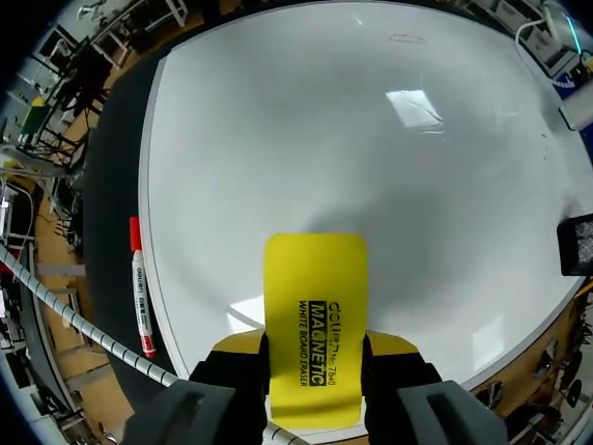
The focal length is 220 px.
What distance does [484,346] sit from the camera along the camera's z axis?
0.126 metres

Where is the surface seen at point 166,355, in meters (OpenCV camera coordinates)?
(-0.141, 0.134, 0.168)

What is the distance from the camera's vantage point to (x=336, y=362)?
0.293ft

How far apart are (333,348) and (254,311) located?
0.088 meters

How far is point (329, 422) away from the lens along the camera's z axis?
80mm

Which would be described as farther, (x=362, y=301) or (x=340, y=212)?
(x=340, y=212)

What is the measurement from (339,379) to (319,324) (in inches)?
1.27

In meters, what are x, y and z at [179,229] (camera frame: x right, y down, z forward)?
(-0.108, 0.005, 0.182)

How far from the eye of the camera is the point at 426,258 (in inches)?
5.94

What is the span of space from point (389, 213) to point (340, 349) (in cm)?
11.1

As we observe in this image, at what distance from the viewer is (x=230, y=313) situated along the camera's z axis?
16.4 centimetres

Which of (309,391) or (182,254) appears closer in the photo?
(309,391)

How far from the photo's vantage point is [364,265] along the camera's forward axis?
10.0 cm

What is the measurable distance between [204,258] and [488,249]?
0.845 feet

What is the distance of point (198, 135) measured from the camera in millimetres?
198

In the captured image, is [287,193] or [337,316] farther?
[287,193]

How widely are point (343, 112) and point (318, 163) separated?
0.059 meters

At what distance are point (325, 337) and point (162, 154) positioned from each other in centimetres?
23.7

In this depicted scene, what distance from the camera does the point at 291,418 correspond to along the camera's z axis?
0.082 metres

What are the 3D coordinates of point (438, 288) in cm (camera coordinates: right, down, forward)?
(11.5, 5.3, 14.5)

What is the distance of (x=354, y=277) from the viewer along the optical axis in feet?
0.325
